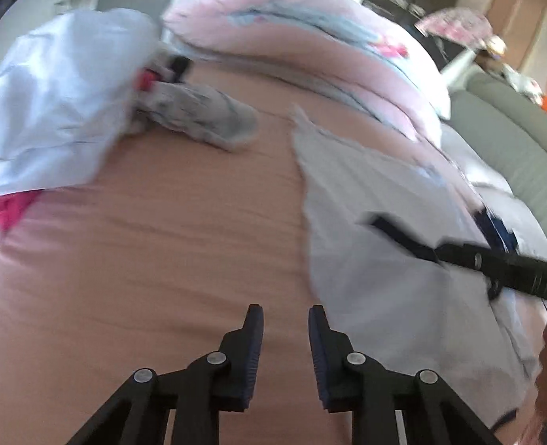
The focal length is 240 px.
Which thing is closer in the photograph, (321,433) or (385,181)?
(321,433)

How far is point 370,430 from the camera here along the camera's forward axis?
40 mm

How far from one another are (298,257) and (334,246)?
0.039 metres

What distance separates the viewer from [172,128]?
257mm

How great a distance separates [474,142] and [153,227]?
1.413 m

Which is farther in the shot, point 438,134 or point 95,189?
point 438,134

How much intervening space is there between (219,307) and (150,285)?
1.86 inches

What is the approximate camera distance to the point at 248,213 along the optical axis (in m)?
0.208

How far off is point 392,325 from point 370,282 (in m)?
0.040

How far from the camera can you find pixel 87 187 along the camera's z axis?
0.174 metres

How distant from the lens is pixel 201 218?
0.188m

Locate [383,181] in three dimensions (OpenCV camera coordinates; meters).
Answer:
(0.162, -0.064, 0.333)

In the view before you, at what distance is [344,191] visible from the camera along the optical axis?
278 millimetres

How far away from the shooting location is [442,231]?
11.89 inches

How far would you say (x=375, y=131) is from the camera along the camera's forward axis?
537mm

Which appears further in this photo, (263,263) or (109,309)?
(263,263)

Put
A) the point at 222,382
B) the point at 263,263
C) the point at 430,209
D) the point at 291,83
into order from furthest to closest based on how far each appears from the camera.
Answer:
the point at 291,83, the point at 430,209, the point at 263,263, the point at 222,382

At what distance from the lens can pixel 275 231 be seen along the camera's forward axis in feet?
0.659

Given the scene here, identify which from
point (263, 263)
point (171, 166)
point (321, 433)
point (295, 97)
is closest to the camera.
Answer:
point (321, 433)

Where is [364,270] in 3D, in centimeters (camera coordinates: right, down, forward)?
(7.6, 3.9, 19.0)

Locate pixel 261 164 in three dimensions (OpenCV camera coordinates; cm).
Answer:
(-1.4, -6.6, 26.8)

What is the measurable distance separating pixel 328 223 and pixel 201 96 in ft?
0.627
